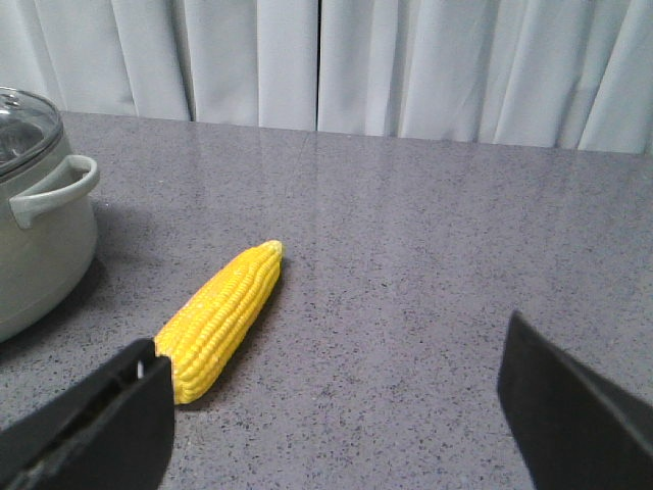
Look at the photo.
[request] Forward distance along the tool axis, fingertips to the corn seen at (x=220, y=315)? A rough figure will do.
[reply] around 22 centimeters
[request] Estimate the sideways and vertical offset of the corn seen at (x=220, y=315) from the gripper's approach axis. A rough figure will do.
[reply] left 8 centimeters, down 11 centimeters
